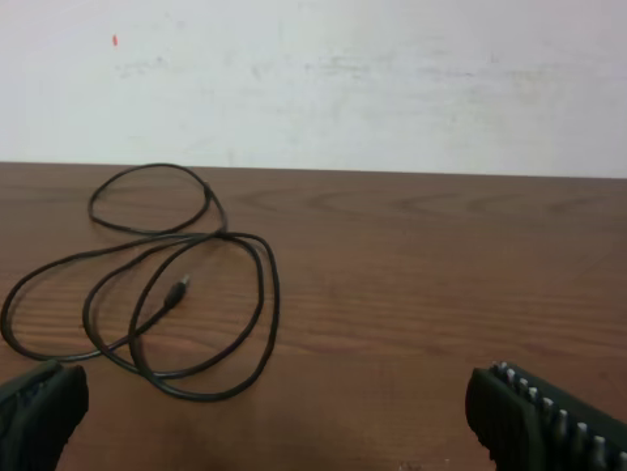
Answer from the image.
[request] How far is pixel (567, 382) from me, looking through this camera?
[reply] approximately 321 mm
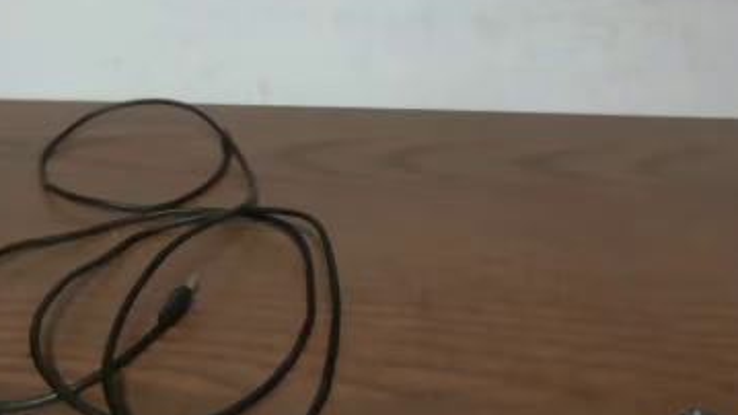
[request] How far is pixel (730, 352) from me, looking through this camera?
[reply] approximately 363 mm
